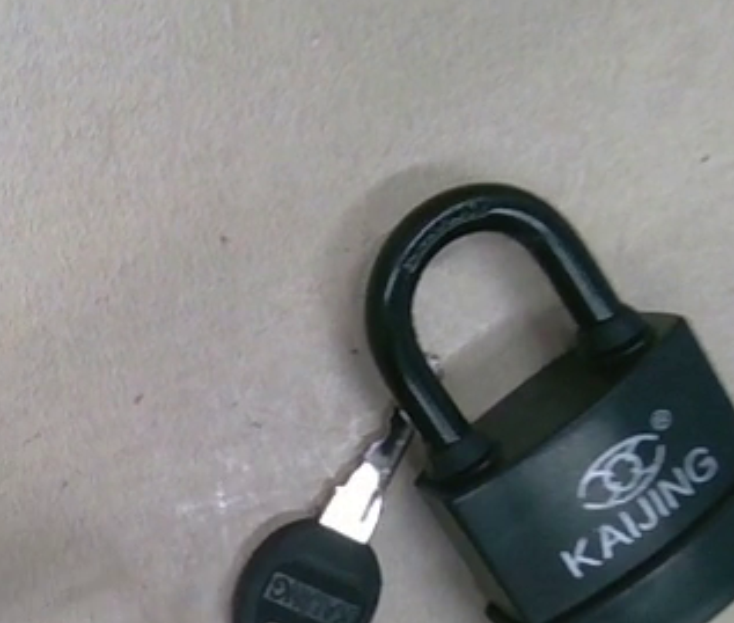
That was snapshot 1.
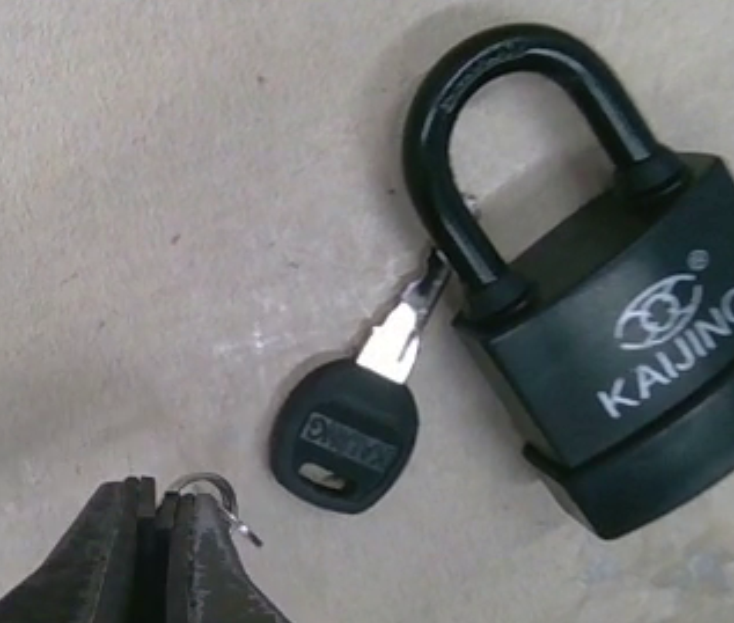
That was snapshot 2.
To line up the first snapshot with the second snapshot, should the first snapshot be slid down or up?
Up.
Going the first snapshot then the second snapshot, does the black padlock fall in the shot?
No.
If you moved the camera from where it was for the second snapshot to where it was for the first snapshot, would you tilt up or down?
Up.
